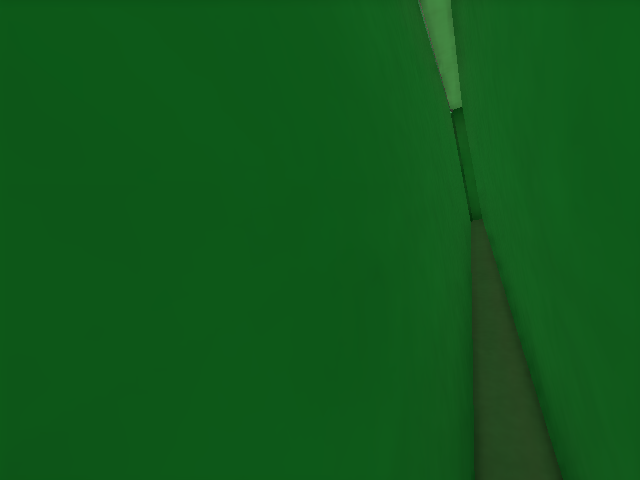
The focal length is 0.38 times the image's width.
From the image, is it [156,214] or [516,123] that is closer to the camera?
[156,214]

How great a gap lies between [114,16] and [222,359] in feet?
0.659

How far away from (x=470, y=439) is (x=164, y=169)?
4.256 feet

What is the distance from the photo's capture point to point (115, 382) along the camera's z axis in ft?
0.378

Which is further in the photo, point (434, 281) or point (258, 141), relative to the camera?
point (434, 281)

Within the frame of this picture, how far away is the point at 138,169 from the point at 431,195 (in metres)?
1.112

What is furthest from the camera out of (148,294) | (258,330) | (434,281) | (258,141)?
(434,281)

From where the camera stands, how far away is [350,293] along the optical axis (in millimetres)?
321

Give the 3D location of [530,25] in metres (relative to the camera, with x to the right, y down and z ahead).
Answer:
(0.295, -0.301, 0.363)

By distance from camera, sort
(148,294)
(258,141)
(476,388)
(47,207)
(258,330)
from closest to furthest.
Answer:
(47,207) < (148,294) < (258,330) < (258,141) < (476,388)

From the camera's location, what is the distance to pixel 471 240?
14.376 feet

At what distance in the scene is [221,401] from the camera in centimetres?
15.6

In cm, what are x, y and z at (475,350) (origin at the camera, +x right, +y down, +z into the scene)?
(94.2, 66.9, 156.8)

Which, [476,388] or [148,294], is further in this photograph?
[476,388]

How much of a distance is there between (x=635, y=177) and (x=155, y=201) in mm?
331

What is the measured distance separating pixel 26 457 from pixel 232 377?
8.8 cm

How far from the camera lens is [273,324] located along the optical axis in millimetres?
202

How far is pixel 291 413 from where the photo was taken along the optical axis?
0.669 feet

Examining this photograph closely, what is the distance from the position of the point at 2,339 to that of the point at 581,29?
434 mm

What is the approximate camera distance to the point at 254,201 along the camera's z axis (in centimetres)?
20.5

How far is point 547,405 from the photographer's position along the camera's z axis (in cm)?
88.6

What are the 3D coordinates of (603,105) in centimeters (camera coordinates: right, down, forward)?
(23.9, -11.3, 21.8)

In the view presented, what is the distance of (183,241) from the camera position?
0.151 meters
